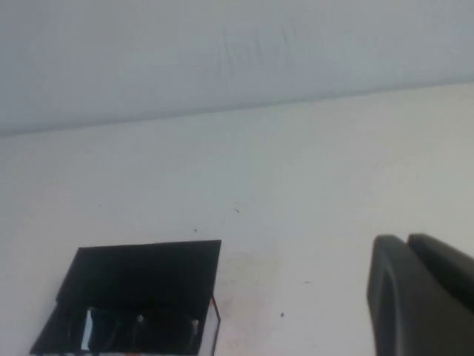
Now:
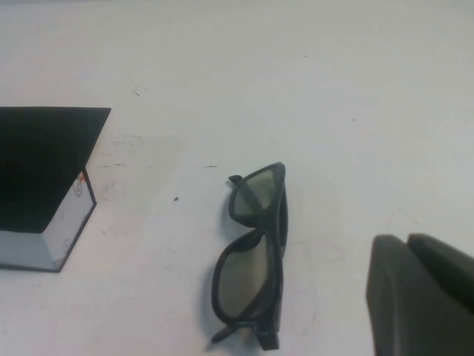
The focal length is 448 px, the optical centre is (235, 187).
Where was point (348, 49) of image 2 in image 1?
[412, 154]
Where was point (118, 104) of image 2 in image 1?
[223, 224]
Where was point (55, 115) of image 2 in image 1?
[185, 249]
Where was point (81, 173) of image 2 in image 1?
[211, 299]
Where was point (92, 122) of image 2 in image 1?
[211, 252]
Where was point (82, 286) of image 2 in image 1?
out of view
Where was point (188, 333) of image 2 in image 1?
out of view
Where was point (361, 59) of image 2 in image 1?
[425, 165]
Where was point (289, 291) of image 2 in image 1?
out of view
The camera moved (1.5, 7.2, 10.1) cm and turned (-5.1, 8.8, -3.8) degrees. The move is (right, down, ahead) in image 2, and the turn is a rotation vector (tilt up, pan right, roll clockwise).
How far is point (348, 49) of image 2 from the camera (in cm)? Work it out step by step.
In image 1: (412, 154)
Lens distortion: small
Corrected for the turn = (412, 154) rotated by (5.1, -8.8, 3.8) degrees = (341, 125)
Shift in y = 125 − 49 = 76 px
Pixels from centre = 125 − 187 = -62 px
Depth = (focal length × move down − pixels from centre × move ahead) ÷ shift = (448 × 7.2 − (-62) × 10.1) ÷ 76 = (3225.6 − (-626.2)) ÷ 76 = 3851.8 ÷ 76 = 50.7 cm
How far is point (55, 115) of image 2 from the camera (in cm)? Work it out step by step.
In image 1: (185, 249)
Lens distortion: small
Corrected for the turn = (185, 249) rotated by (5.1, -8.8, 3.8) degrees = (111, 204)
Shift in y = 204 − 115 = 89 px
Pixels from centre = 204 − 187 = 17 px
Depth = (focal length × move down − pixels from centre × move ahead) ÷ shift = (448 × 7.2 − 17 × 10.1) ÷ 89 = (3225.6 − 171.7) ÷ 89 = 3053.9 ÷ 89 = 34.3 cm
